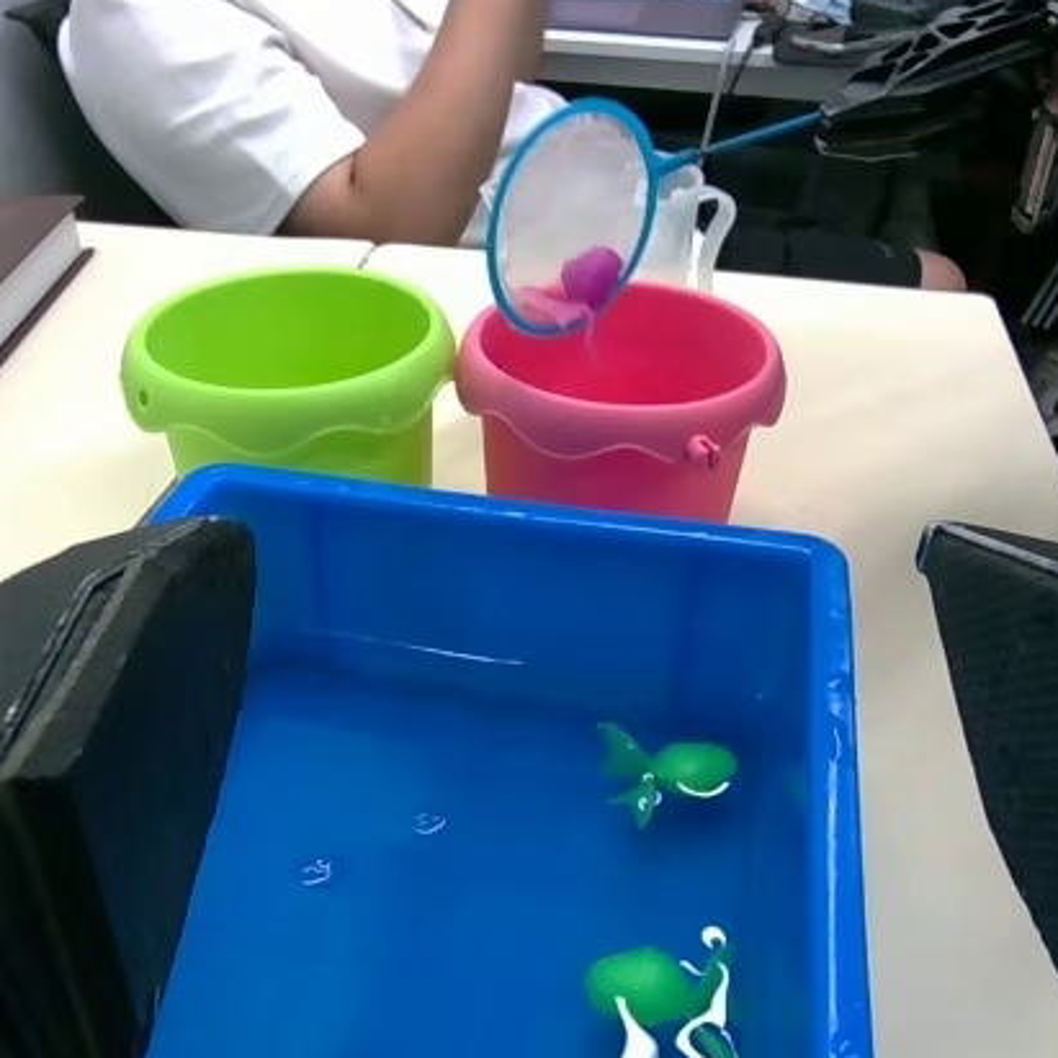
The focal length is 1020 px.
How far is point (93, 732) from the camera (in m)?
0.060
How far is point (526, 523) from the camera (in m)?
0.298
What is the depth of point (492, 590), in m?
0.310
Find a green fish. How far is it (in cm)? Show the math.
Location: (698, 773)
Opposite edges: (607, 772), (720, 795)
Span in the image = √((720 - 607)² + (795 - 772)²) = 115 px
Physical span ≈ 3.5 cm
Distance from the camera = focal length · physical span / span in the image = 1020 · 3.5 / 115 = 31.0 cm
